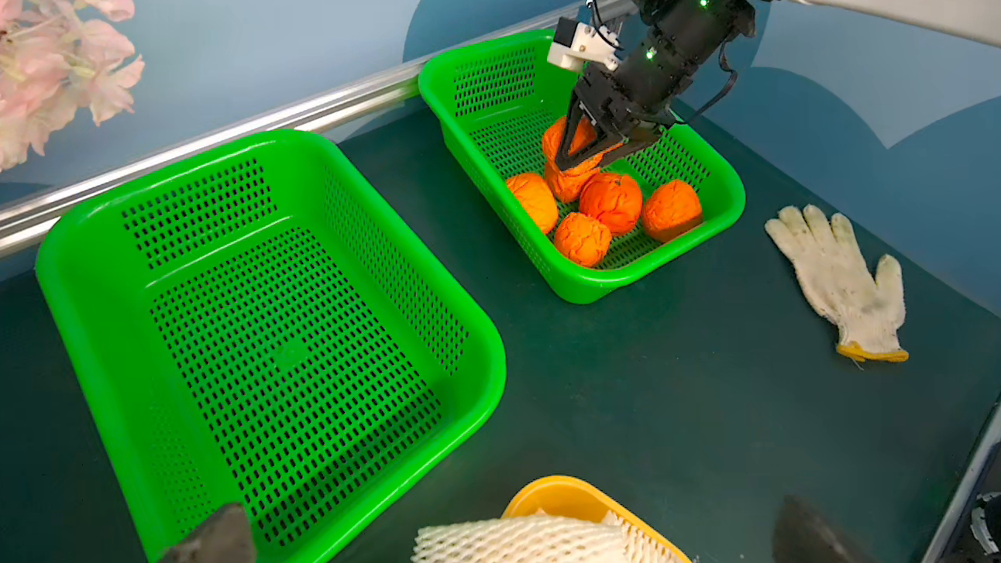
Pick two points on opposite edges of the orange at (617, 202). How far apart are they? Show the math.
True size ≈ 6.8 cm
Edge pixels: (587, 182), (638, 217)
Size in the image = √((638 − 587)² + (217 − 182)²) = 62 px
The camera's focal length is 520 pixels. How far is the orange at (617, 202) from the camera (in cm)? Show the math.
Depth = focal length × true size / size in the image = 520 × 6.8 / 62 = 57.0 cm
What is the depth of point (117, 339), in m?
0.421
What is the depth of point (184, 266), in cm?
51.9
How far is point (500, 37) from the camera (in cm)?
68.1
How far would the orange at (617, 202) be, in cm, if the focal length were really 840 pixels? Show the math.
Depth = focal length × true size / size in the image = 840 × 6.8 / 62 = 92.1 cm
